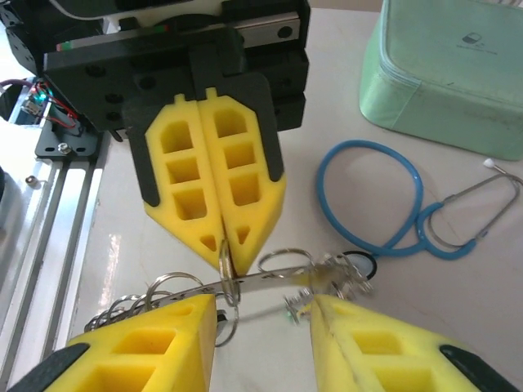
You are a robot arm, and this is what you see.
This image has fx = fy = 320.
> you're the gripper. is the blue stethoscope less than 80 centimetres from your fingertips? Return a boolean.
true
> How far am I from the mint green case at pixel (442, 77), measured at the fingertips? Round it.
41 centimetres
